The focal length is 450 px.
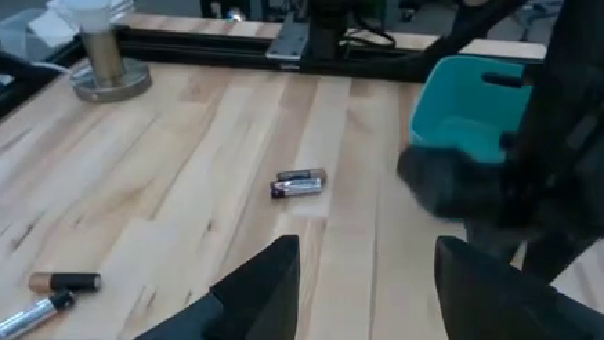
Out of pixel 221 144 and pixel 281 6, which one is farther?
pixel 281 6

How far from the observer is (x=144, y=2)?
3.36 metres

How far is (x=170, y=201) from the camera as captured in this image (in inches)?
17.54

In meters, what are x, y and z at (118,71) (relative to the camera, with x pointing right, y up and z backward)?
(-0.247, 0.133, -0.620)

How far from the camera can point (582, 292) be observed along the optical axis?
353mm

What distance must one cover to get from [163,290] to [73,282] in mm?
67

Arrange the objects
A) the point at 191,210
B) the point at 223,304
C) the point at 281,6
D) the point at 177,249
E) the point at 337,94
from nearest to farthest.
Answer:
the point at 223,304 < the point at 177,249 < the point at 191,210 < the point at 337,94 < the point at 281,6

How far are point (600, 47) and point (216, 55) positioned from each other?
57.2cm

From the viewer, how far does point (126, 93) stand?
608mm

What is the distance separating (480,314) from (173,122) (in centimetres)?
52.9

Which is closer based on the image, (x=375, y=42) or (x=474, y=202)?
(x=474, y=202)

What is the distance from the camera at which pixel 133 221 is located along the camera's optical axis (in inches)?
16.60

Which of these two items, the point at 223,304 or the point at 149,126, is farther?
the point at 149,126

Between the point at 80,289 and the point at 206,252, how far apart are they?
3.94 inches

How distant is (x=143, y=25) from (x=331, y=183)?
1.793 feet

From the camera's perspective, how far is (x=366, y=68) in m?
0.66

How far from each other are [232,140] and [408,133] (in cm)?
21.3

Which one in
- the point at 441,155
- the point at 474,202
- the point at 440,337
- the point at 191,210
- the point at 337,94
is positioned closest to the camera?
the point at 474,202

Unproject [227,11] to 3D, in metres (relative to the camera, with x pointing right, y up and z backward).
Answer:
(-0.358, 0.765, -2.207)

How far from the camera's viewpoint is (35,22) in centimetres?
254.5

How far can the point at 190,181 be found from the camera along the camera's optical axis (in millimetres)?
470

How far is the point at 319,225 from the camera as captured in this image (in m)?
0.42

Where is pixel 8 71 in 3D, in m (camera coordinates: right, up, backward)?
(-0.389, 0.131, -0.617)
